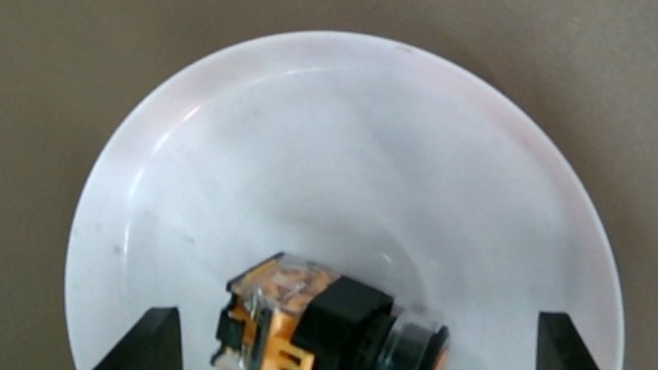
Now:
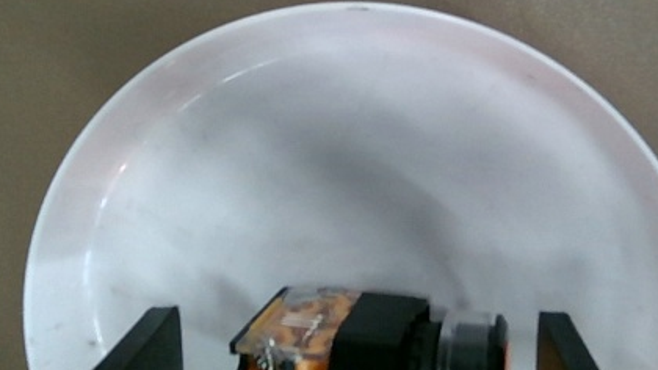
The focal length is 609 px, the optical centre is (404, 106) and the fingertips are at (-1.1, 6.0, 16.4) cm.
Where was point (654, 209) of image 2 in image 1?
[593, 270]
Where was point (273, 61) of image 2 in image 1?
[325, 69]
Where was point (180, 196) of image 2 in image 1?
[222, 154]
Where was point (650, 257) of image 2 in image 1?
[582, 311]
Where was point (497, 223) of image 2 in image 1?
[466, 250]
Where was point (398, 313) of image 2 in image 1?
[365, 300]
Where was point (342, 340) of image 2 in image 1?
[315, 307]
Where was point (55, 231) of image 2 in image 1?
[121, 150]
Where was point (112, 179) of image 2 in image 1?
[176, 122]
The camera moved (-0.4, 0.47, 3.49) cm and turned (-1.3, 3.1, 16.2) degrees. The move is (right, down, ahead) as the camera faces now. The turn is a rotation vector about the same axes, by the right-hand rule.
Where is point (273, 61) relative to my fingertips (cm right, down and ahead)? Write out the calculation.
Match in image 1: (325, 69)
Lens distortion: small
With the camera's turn undone = (325, 69) rotated by (1.3, -3.1, -16.2) degrees = (282, 83)
Parallax in y = 83 − 61 = 22 px
Pixels from centre = 83 − 106 = -23 px
Depth = (focal length × move down − pixels from centre × move ahead) ÷ parallax = (609 × 0.47 − (-23) × 3.49) ÷ 22 = (286.23 − (-80.27)) ÷ 22 = 366.5 ÷ 22 = 16.7 cm
Right of the camera = (x − centre x) × depth ÷ focal length = (273 − 404) × 16.7 ÷ 609 = -3.6 cm
Down from the camera = (y − centre y) × depth ÷ focal length = (61 − 106) × 16.7 ÷ 609 = -1.2 cm
Offset = (right, down, depth) − fingertips = (-3.6, -1.2, 16.7) − (-1.1, 6.0, 16.4) = (-2.5, -7.2, 0.3) cm
Is that point where the fingertips would close? no
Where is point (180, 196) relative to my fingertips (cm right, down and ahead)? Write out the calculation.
Match in image 1: (222, 154)
Lens distortion: small
With the camera's turn undone = (222, 154) rotated by (1.3, -3.1, -16.2) degrees = (206, 195)
Parallax in x = 206 − 180 = 26 px
Pixels from centre = 206 − 404 = -198 px
Depth = (focal length × move right − pixels from centre × move ahead) ÷ parallax = (609 × (-0.4) − (-198) × 3.49) ÷ 26 = (-243.6 − (-691.02)) ÷ 26 = 447.42 ÷ 26 = 17.2 cm
Right of the camera = (x − centre x) × depth ÷ focal length = (180 − 404) × 17.2 ÷ 609 = -6.3 cm
Down from the camera = (y − centre y) × depth ÷ focal length = (196 − 106) × 17.2 ÷ 609 = 2.5 cm
Offset = (right, down, depth) − fingertips = (-6.3, 2.5, 17.2) − (-1.1, 6.0, 16.4) = (-5.2, -3.5, 0.8) cm
Is that point where the fingertips would close? no
